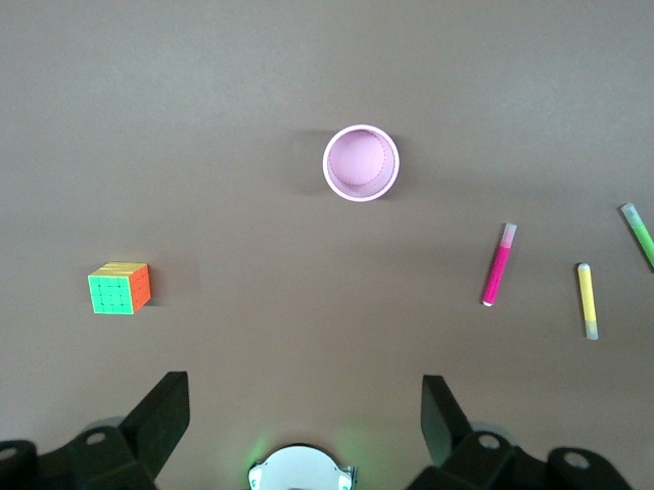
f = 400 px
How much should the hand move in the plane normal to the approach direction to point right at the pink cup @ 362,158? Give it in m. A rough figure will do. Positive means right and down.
[0.06, -0.15]
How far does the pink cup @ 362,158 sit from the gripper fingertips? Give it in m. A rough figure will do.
0.44
